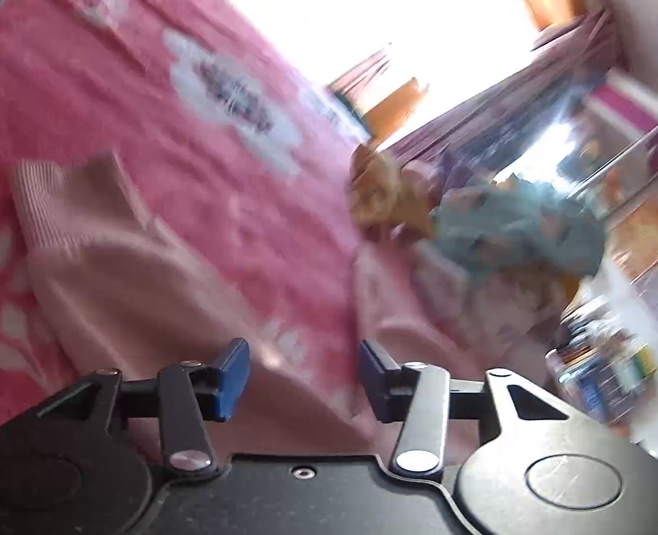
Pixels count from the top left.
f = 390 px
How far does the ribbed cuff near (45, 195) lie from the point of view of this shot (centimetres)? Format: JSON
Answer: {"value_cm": 11.6}
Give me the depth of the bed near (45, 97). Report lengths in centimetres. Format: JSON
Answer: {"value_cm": 13.6}
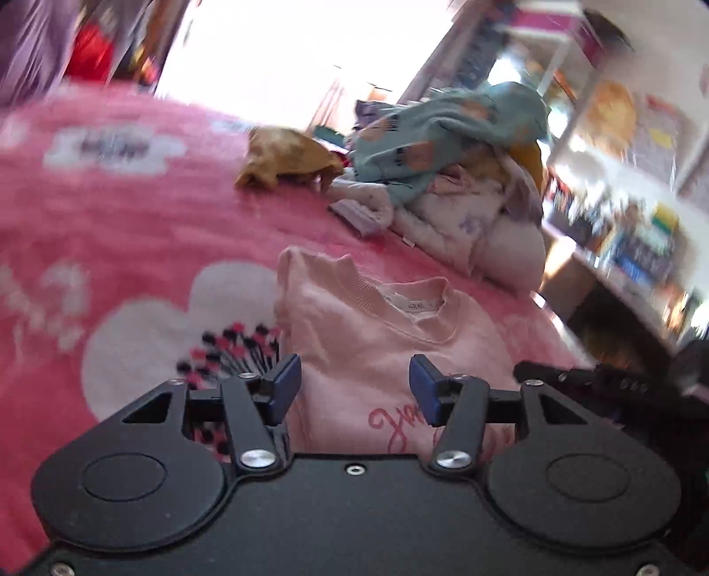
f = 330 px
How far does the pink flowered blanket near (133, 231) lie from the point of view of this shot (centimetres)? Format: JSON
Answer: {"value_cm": 22.1}
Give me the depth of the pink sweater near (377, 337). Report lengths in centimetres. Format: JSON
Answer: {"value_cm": 19.9}
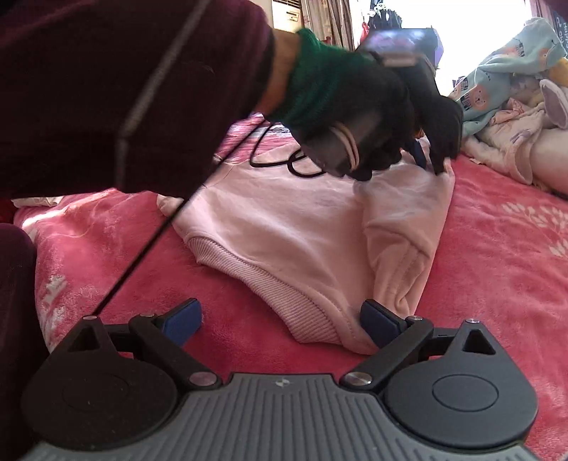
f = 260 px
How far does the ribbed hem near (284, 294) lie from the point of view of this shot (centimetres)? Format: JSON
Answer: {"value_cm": 15.8}
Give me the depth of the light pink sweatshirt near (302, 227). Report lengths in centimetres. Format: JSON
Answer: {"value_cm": 22.4}
